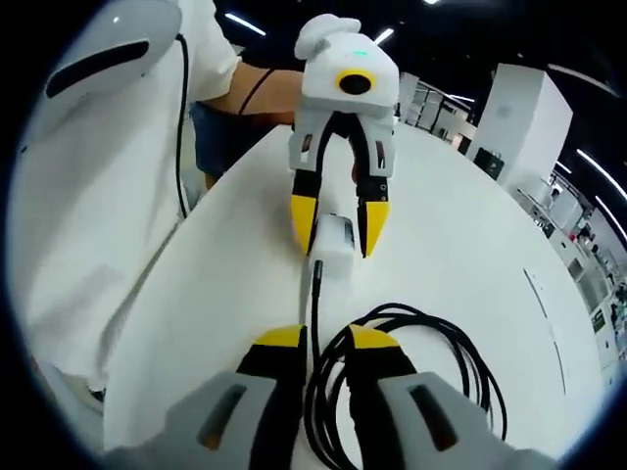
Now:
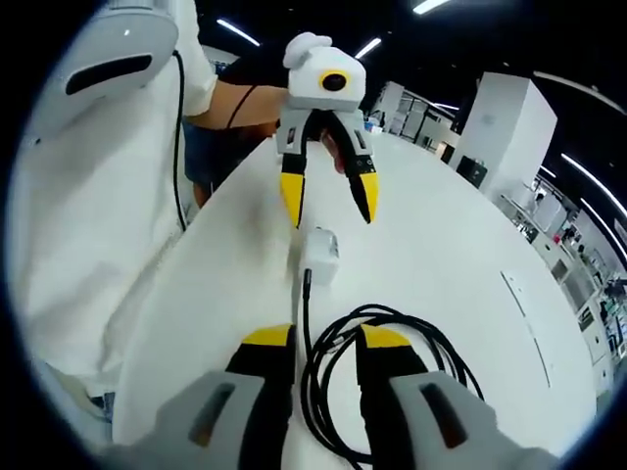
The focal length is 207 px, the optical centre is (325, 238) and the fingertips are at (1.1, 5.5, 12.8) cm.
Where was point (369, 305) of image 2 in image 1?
[389, 305]
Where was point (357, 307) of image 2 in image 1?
[375, 308]
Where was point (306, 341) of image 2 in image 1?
[313, 342]
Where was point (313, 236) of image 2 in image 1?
[326, 223]
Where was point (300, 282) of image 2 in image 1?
[309, 276]
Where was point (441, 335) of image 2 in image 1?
[466, 338]
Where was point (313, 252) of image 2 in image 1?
[324, 240]
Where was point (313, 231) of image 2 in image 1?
[325, 217]
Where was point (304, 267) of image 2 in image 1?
[314, 259]
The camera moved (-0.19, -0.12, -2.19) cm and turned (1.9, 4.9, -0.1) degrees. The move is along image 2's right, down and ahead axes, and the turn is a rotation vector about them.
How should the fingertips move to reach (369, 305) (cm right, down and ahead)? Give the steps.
Same point in image 1: (389, 305)
Lens distortion: small
Without the rotation = (389, 305) rotated by (-1.9, -4.9, 0.1) degrees = (371, 311)
Disparity in y = 311 - 305 = 6 px, too small to triangulate
Depth by eye: about 19.0 cm
Right of the camera: about 4.3 cm
Down from the camera: about 6.6 cm
From the fingertips = (right, down, depth) - fingertips = (4.3, 6.6, 19.0) - (1.1, 5.5, 12.8) = (3.2, 1.1, 6.2) cm
Is that point where the fingertips would close? no
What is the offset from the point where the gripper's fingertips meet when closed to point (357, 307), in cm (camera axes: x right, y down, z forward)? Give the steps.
Same point in image 1: (375, 308)
Lens distortion: small
Without the rotation = (375, 308) rotated by (-1.9, -4.9, 0.1) degrees = (357, 315)
Disparity in y = 315 - 307 = 8 px, too small to triangulate
Depth by eye: about 18.5 cm
Right of the camera: about 3.0 cm
Down from the camera: about 6.6 cm
From the fingertips = (right, down, depth) - fingertips = (3.0, 6.6, 18.5) - (1.1, 5.5, 12.8) = (1.9, 1.1, 5.7) cm
Is that point where the fingertips would close? no
